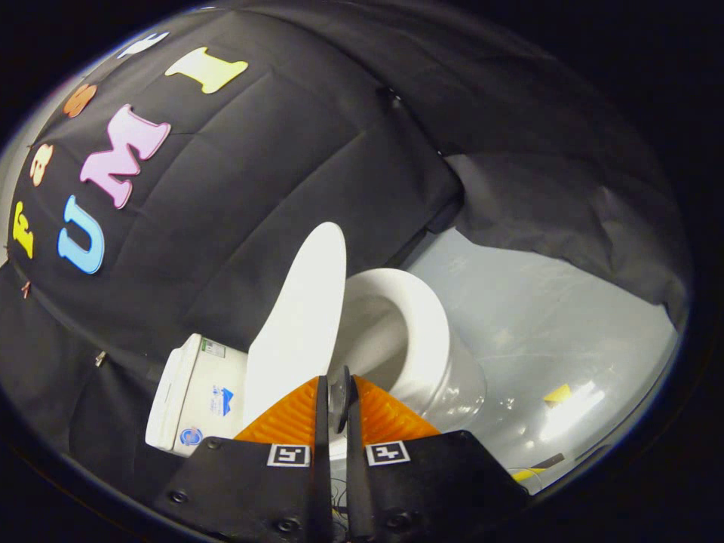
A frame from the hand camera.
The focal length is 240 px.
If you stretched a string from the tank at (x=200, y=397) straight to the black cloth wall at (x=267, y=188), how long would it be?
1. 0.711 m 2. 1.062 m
1. 0.711 m
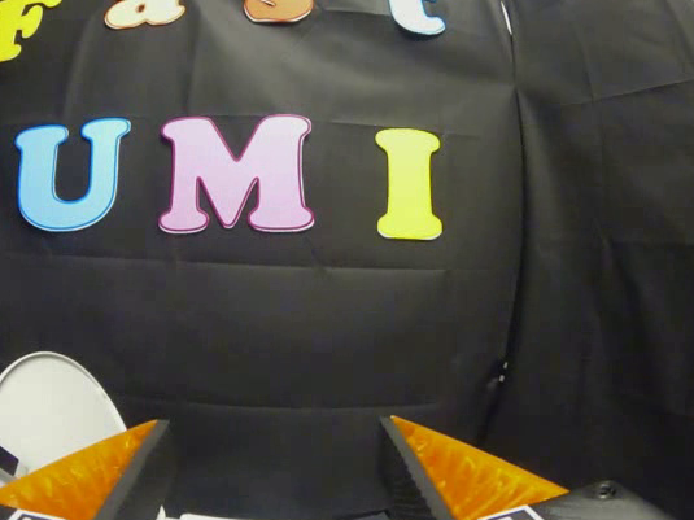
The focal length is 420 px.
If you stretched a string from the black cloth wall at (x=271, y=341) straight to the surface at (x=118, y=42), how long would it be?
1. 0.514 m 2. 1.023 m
2. 1.023 m
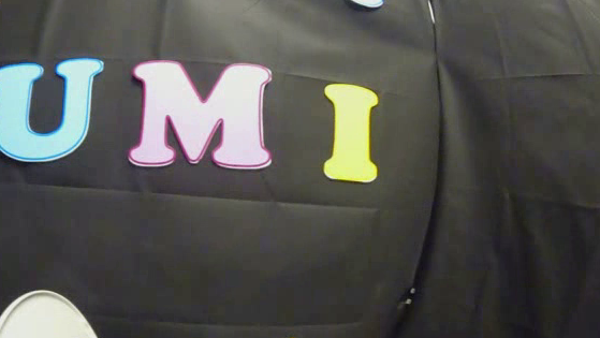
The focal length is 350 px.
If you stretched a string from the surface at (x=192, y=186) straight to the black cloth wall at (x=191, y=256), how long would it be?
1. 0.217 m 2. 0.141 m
1. 0.217 m
